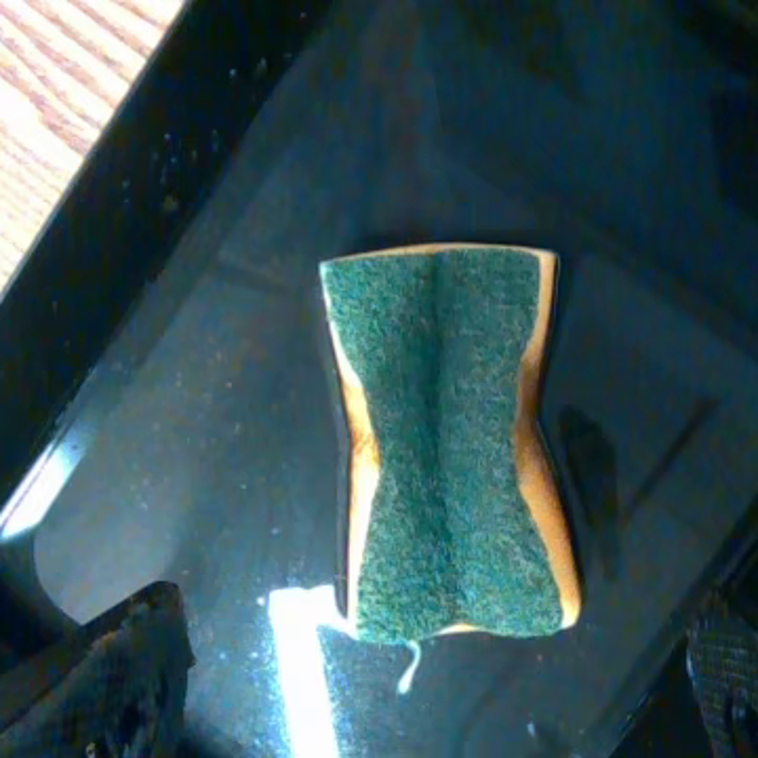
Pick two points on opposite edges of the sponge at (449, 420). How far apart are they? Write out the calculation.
Actual size ≈ 8.6 cm
Opposite edges: (438, 244), (463, 631)
Apparent size = √((463 − 438)² + (631 − 244)²) = 388 px
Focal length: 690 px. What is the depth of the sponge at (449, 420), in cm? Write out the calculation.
Distance from the camera = focal length × actual size ÷ apparent size = 690 × 8.6 ÷ 388 = 15.3 cm
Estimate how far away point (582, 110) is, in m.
0.18
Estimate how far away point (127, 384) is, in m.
0.19
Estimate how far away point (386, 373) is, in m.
0.15
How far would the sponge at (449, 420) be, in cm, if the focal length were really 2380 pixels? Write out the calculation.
Distance from the camera = focal length × actual size ÷ apparent size = 2380 × 8.6 ÷ 388 = 52.8 cm
